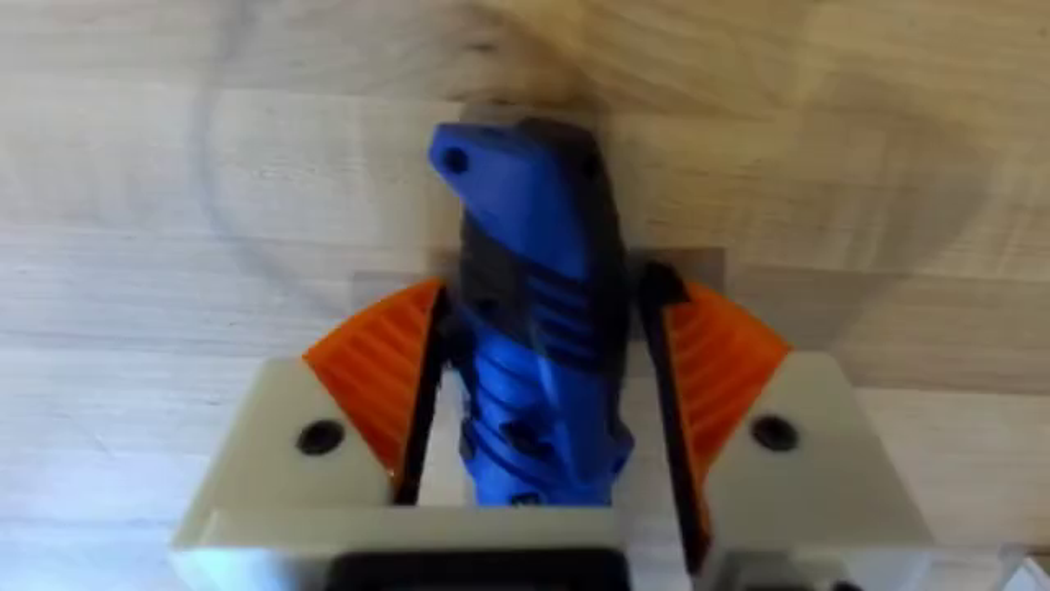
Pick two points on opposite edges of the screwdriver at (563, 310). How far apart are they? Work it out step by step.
Physical size ≈ 5.7 cm
Opposite edges: (447, 321), (627, 304)
Apparent size = √((627 - 447)² + (321 - 304)²) = 181 px
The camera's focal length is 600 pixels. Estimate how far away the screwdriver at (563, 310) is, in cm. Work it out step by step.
Distance = focal length · physical size / apparent size = 600 · 5.7 / 181 = 18.9 cm
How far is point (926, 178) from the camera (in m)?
0.19
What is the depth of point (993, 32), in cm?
17.1
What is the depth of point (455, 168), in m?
0.17
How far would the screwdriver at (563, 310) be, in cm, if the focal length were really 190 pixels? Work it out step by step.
Distance = focal length · physical size / apparent size = 190 · 5.7 / 181 = 6.0 cm
